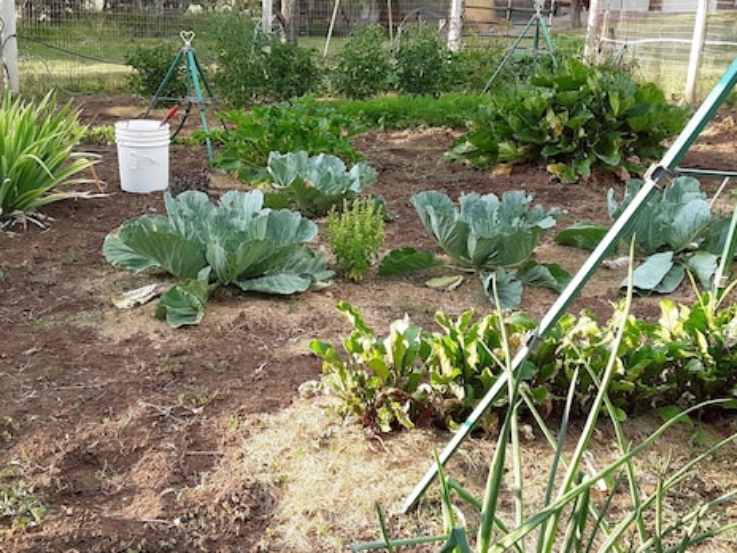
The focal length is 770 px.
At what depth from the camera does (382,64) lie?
9425mm

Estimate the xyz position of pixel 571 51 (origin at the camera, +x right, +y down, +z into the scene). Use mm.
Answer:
(3297, -3659, 12317)

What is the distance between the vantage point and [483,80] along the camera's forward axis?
10.2m

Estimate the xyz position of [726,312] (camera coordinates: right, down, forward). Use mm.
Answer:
(1221, 121, 2607)

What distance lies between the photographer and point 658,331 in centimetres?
253

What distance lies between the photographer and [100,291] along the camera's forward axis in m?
3.45

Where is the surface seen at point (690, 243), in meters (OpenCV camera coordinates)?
(1.59, -0.16, 3.78)

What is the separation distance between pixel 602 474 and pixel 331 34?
1152 cm

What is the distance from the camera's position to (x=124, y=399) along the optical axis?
2.56 m

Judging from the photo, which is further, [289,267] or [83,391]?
[289,267]

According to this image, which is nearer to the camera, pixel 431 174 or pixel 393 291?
pixel 393 291

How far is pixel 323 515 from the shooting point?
2.00m

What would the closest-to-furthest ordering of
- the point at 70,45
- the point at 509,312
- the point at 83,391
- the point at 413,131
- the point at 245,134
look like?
the point at 83,391
the point at 509,312
the point at 245,134
the point at 413,131
the point at 70,45

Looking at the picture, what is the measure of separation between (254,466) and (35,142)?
9.33ft

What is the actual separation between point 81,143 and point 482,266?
168 inches

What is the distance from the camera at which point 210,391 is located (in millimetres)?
2640

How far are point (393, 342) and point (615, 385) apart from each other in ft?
2.27

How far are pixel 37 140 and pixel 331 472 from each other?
304 cm

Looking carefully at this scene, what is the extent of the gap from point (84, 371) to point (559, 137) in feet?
12.8

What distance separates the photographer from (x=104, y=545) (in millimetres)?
1840

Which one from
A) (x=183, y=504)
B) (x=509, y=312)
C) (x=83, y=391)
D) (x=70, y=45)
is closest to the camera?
(x=183, y=504)

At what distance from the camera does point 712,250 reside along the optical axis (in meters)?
3.76

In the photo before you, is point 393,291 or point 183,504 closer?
point 183,504
